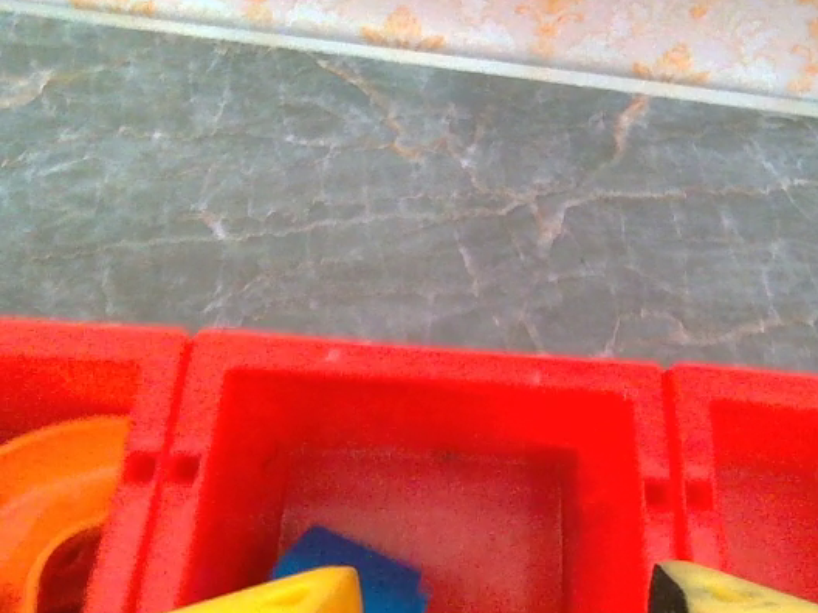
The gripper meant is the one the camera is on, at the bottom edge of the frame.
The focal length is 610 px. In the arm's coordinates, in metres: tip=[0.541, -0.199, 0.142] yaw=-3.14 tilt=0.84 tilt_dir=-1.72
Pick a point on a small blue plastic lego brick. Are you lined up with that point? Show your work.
Small blue plastic lego brick: at (394, 601)
Spot straight below the gripper: (442, 605)
Error right in the picture ≈ -0.016 m
Error up in the picture ≈ 0.001 m
Picture right, in the arm's axes = (cos(yaw), sin(yaw)) = (cos(-3.14), sin(-3.14)) = (-1.000, -0.002)
Picture up, in the arm's axes = (-sin(yaw), cos(yaw)) = (0.002, -1.000)
Move = error right · picture right + error up · picture up = -0.016 · (-1.000, -0.002) + 0.001 · (0.002, -1.000) = (0.016, -0.001) m
Goal = tip + move = (0.541, -0.199) + (0.016, -0.001) = (0.557, -0.200) m
Length of the move = √(0.016² + (-0.001)²) = 0.016 m
Lined up (within 0.02 m)? 0.016 < 0.02, so yes
